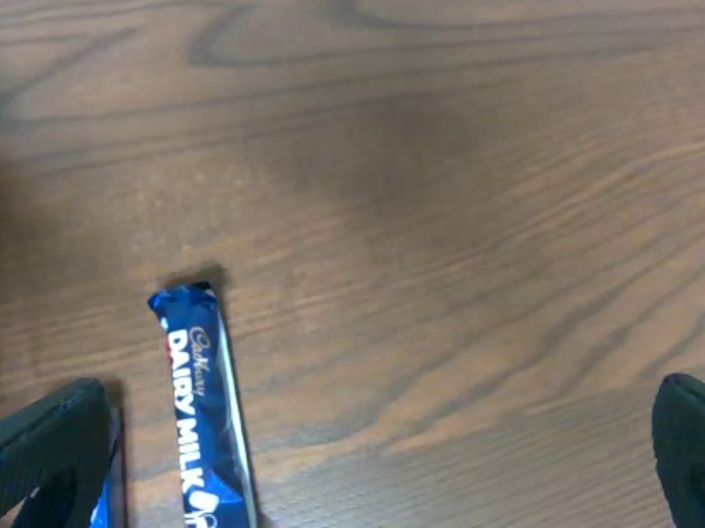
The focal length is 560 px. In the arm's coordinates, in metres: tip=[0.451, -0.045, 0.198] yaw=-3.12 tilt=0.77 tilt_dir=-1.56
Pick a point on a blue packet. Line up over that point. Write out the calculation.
Blue packet: pixel (216, 477)
Where the gripper would land: (369, 416)
Error right in the picture ≈ -0.071 m
Error up in the picture ≈ -0.027 m
Picture right, in the arm's axes = (cos(yaw), sin(yaw)) = (cos(-3.12), sin(-3.12)) = (-1.000, -0.022)
Picture up, in the arm's axes = (-sin(yaw), cos(yaw)) = (0.022, -1.000)
Move = error right · picture right + error up · picture up = -0.071 · (-1.000, -0.022) + (-0.027) · (0.022, -1.000) = (0.070, 0.029) m
Goal = tip + move = (0.451, -0.045) + (0.070, 0.029) = (0.521, -0.016) m
Length of the move = √(0.070² + 0.029²) = 0.076 m
Already lined up (within 0.02 m)? 0.076 ≥ 0.02, so no
